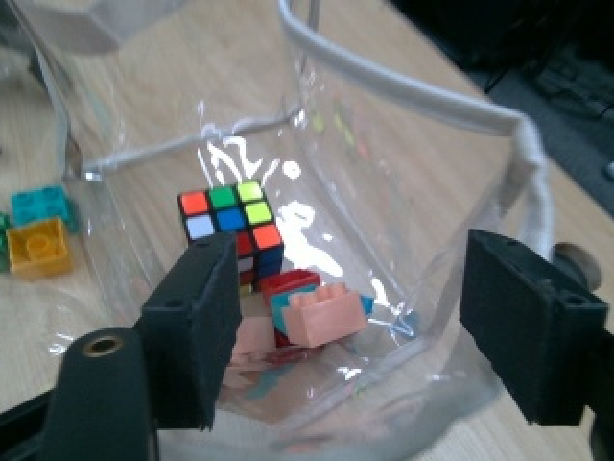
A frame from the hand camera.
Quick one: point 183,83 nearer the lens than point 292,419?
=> no
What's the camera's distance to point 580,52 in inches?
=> 72.0 inches from the camera.
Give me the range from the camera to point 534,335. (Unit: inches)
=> Approximately 2.8 inches.
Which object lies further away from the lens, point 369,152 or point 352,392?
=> Point 369,152 lies farther out.
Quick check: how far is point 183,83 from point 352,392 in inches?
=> About 12.6 inches, straight-line.
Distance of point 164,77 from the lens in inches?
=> Looks like 16.0 inches.
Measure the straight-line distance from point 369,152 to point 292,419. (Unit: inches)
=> About 9.7 inches, straight-line.
